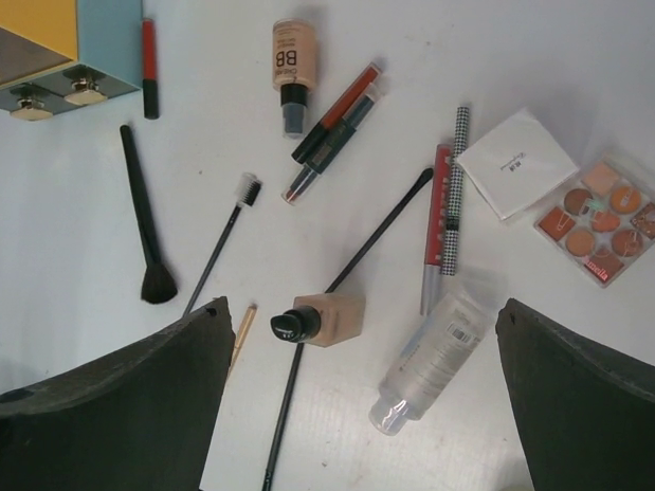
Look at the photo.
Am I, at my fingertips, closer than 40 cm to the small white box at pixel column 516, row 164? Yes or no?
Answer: Yes.
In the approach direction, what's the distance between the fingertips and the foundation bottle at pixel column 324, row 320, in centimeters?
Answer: Approx. 8.1 cm.
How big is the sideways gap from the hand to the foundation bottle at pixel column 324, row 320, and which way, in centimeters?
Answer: 2.9 cm to the left, roughly.
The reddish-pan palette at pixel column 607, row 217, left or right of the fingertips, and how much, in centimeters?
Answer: About 16.3 cm to the right, I think.
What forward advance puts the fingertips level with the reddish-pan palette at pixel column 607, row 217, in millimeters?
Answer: Roughly 131 mm.
